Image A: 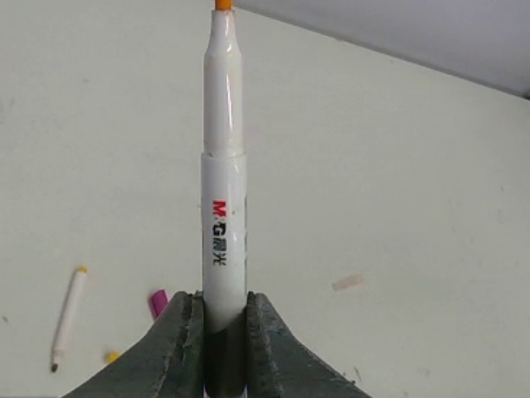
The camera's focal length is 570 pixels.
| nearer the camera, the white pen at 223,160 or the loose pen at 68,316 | the white pen |
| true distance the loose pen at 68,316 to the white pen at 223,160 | 35 centimetres |
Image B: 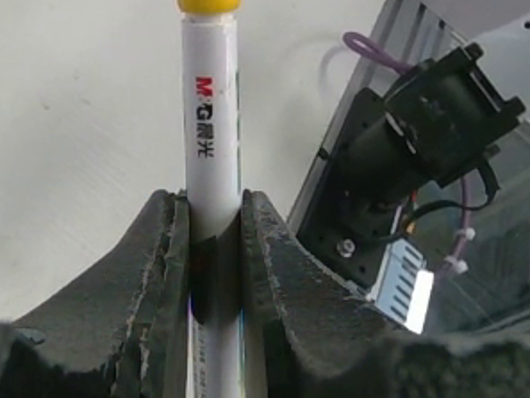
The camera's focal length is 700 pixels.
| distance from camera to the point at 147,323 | 8 centimetres |
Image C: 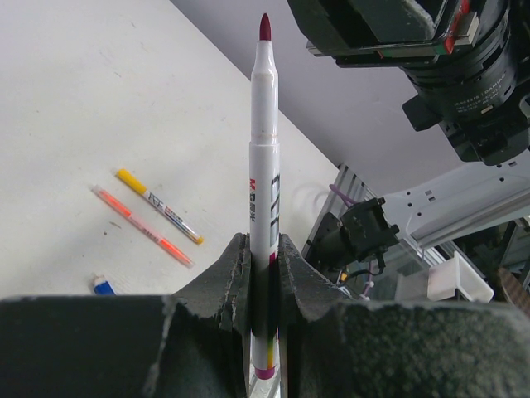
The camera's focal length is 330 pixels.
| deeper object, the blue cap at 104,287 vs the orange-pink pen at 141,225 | the orange-pink pen |
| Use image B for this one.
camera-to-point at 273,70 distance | 60 centimetres |
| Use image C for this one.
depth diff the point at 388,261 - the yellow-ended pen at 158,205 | 33 centimetres |
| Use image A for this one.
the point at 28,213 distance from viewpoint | 46 centimetres |
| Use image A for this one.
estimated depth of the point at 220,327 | 13 centimetres |
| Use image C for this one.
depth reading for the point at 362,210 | 49 centimetres |
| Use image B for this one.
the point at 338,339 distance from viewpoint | 8 centimetres |
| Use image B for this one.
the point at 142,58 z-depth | 52 centimetres |
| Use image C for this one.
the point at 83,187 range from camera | 38 centimetres |
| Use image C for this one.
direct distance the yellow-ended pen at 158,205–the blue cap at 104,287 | 13 centimetres |
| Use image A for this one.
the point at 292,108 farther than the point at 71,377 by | 28 centimetres |
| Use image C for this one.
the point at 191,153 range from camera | 52 centimetres |
